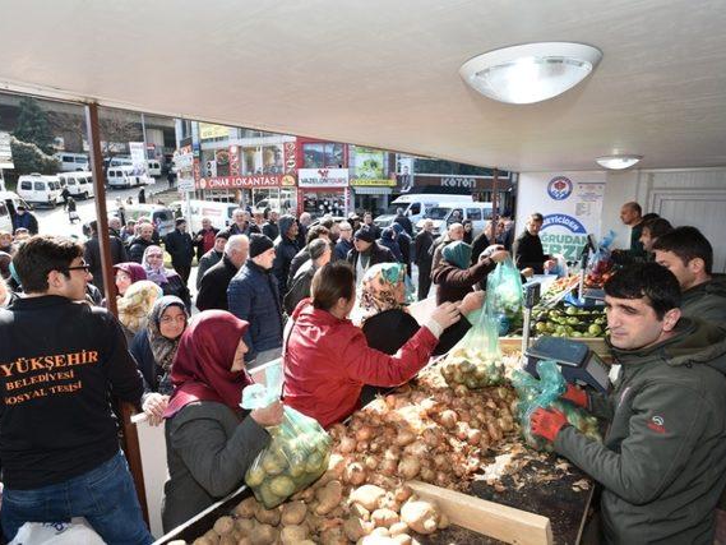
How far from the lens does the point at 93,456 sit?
2.23m

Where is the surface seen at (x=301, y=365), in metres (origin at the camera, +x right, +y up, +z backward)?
(-0.32, -0.49, -2.26)

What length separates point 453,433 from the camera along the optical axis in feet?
7.25

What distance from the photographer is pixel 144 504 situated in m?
2.85

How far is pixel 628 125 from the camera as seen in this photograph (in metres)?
3.48

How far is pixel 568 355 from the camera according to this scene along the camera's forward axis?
7.68 feet

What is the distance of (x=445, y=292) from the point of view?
4.20 meters

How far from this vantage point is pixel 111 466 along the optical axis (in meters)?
2.31

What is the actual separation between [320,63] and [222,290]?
3501 mm

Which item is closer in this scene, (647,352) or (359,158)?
(647,352)

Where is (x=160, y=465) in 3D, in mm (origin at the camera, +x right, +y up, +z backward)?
(-1324, -1257, -2810)

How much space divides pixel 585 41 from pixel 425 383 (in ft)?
6.46

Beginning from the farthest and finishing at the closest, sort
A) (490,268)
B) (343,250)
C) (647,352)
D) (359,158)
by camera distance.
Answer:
1. (359,158)
2. (343,250)
3. (490,268)
4. (647,352)

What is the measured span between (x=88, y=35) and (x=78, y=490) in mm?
2119

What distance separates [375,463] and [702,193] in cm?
841

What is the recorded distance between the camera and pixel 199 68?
197 centimetres

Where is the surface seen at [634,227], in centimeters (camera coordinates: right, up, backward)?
(409, 67, -657)

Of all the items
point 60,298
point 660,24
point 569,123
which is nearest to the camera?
point 660,24

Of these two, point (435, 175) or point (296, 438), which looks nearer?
point (296, 438)

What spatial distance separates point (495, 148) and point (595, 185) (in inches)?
191

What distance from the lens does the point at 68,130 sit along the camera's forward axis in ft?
130

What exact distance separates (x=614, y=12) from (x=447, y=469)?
6.01 feet

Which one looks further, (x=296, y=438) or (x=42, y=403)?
(x=42, y=403)
